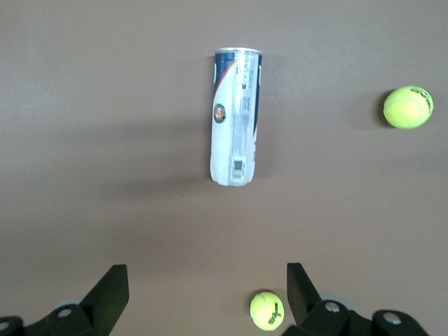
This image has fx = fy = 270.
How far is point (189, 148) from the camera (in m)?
0.494
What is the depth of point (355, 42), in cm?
43.9
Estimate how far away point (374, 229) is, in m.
0.527
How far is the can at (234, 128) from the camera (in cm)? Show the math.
Real size ≈ 20.7 cm
Opposite edges: (232, 185), (238, 48)
Apparent size = sqrt((238 - 232)^2 + (185 - 48)^2) = 137 px
Distance = focal length * real size / apparent size = 270 * 20.7 / 137 = 40.8 cm
